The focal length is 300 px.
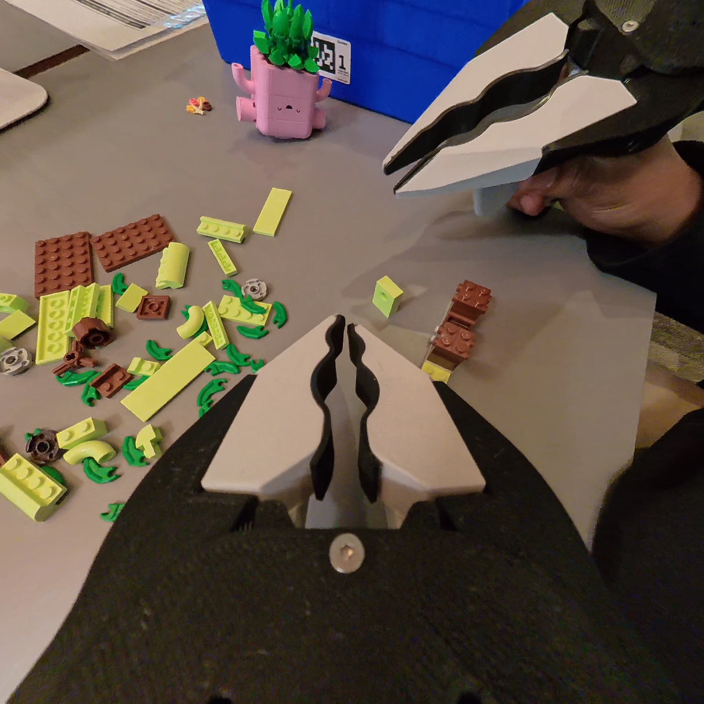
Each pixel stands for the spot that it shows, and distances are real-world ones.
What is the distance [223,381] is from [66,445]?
7.6cm

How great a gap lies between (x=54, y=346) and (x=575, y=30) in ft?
1.044

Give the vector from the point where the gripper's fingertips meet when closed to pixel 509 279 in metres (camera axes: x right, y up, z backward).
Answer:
(0.114, 0.038, -0.061)

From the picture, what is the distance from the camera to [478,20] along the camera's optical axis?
20.7 cm

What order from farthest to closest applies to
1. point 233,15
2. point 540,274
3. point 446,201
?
point 233,15
point 446,201
point 540,274

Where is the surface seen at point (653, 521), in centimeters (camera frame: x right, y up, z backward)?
(13.7, -7.7, -13.4)

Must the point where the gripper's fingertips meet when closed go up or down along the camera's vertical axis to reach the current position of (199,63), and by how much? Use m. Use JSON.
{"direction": "up", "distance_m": 0.292}

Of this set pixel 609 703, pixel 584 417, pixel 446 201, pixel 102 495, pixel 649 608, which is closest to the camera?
pixel 609 703

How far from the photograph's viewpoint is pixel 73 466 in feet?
0.483

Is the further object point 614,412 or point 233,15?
point 233,15

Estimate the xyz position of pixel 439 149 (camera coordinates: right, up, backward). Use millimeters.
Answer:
(41, 95, -138)

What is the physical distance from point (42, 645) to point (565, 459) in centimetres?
25.4

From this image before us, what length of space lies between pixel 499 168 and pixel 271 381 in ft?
0.454

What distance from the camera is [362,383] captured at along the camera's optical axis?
0.351 feet

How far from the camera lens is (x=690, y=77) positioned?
12.1cm

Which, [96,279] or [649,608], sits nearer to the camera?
[649,608]

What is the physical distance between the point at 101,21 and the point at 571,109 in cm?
51.7

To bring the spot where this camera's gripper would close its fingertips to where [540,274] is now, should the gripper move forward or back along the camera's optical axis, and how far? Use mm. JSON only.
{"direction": "forward", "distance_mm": 64}

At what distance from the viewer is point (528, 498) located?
0.205 feet

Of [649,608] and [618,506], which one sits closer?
[649,608]

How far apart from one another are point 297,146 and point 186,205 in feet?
0.370

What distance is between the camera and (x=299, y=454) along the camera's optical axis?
71 millimetres

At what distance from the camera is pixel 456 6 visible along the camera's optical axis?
8.09 inches

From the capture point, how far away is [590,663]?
0.039m

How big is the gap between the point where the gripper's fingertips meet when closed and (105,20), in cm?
50.1

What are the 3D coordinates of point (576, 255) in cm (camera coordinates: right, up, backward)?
(17.3, 7.4, -22.7)

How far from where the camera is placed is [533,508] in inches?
2.39
